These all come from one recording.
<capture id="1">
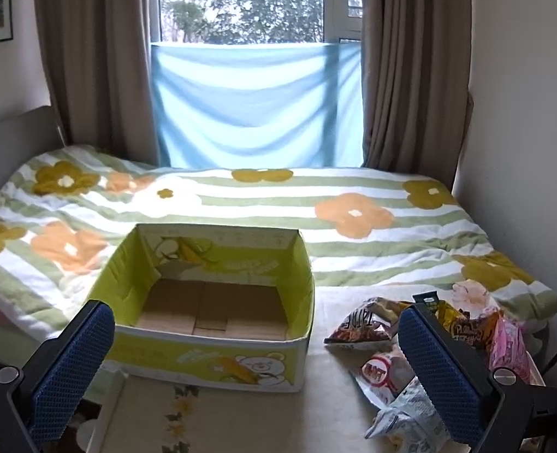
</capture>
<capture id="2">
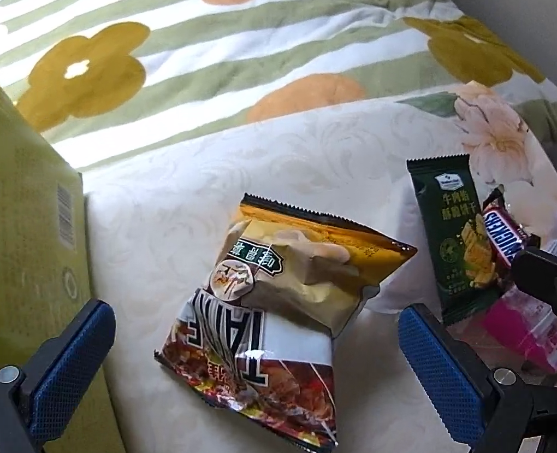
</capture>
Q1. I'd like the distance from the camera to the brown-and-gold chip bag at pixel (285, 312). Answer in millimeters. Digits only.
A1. 145

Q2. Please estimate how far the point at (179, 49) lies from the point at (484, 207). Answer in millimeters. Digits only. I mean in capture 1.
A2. 1639

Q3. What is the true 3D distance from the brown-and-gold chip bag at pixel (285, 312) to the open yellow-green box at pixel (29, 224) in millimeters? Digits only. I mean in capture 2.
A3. 131

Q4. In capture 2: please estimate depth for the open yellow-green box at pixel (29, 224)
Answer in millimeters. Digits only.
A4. 131

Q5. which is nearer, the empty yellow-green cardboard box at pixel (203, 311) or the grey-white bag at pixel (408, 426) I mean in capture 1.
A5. grey-white bag

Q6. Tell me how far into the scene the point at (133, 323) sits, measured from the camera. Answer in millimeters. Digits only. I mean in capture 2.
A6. 196

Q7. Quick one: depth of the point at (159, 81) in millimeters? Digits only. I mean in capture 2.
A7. 487

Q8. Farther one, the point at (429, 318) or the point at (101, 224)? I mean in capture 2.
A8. point at (101, 224)

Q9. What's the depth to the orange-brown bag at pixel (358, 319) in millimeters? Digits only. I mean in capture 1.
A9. 492

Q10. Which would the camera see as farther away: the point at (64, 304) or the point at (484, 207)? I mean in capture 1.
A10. point at (484, 207)

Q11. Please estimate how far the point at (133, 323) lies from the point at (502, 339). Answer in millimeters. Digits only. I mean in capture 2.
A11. 237

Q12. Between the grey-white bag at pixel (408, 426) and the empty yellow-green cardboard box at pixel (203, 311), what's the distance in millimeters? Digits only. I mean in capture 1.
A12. 385

